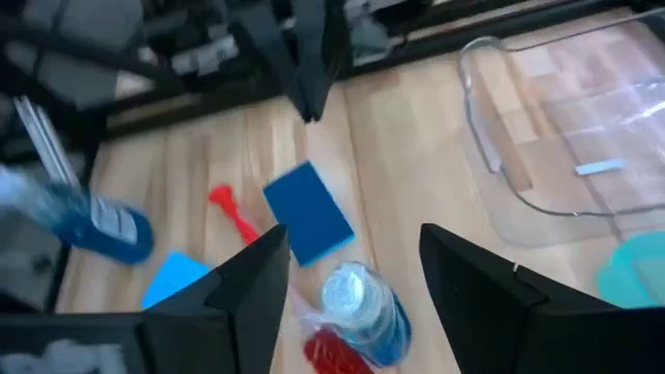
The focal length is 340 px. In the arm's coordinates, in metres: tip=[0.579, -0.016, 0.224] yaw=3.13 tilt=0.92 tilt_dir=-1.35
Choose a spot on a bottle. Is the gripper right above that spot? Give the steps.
Bottle: pixel (98, 224)
Going straight down, the gripper lands at: (414, 329)
Offset right in the image ≈ -0.286 m
Offset up in the image ≈ 0.092 m
Image right, in the arm's axes = (cos(yaw), sin(yaw)) = (cos(3.13), sin(3.13)) = (-1.000, 0.012)
Image up, in the arm's axes = (-sin(yaw), cos(yaw)) = (-0.012, -1.000)
Move = offset right * image right + offset up * image up = -0.286 * (-1.000, 0.012) + 0.092 * (-0.012, -1.000) = (0.285, -0.095) m
Goal = tip + move = (0.579, -0.016) + (0.285, -0.095) = (0.864, -0.111) m
Length of the move = sqrt(0.285^2 + (-0.095)^2) = 0.300 m
Lined up (within 0.02 m)? 0.300 >= 0.02, so no
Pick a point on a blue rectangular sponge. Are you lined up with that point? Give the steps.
Blue rectangular sponge: pixel (306, 209)
Going straight down, the gripper lands at: (414, 329)
Offset right in the image ≈ -0.097 m
Offset up in the image ≈ 0.120 m
Image right, in the arm's axes = (cos(yaw), sin(yaw)) = (cos(3.13), sin(3.13)) = (-1.000, 0.012)
Image up, in the arm's axes = (-sin(yaw), cos(yaw)) = (-0.012, -1.000)
Move = offset right * image right + offset up * image up = -0.097 * (-1.000, 0.012) + 0.120 * (-0.012, -1.000) = (0.096, -0.121) m
Goal = tip + move = (0.579, -0.016) + (0.096, -0.121) = (0.675, -0.137) m
Length of the move = sqrt(0.096^2 + (-0.121)^2) = 0.154 m
Lined up (within 0.02 m)? 0.154 >= 0.02, so no
